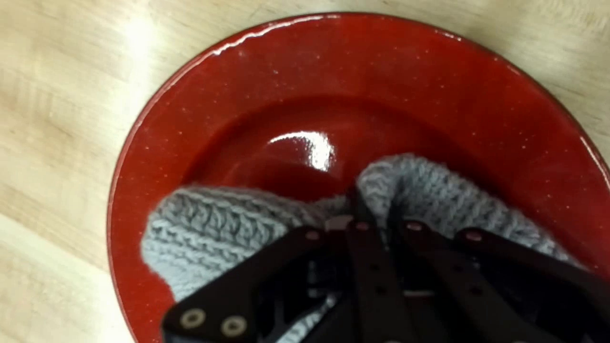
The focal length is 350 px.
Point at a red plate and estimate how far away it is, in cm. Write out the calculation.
Pixel: (333, 57)
Opposite edges: (109, 196), (581, 129)
Size in the image = √((581 − 109)² + (196 − 129)²) = 477 px
Physical size ≈ 23.6 cm
Depth = focal length × physical size ÷ size in the image = 350 × 23.6 ÷ 477 = 17.3 cm
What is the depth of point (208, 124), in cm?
18.4
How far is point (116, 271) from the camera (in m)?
0.218
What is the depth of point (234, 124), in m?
0.184
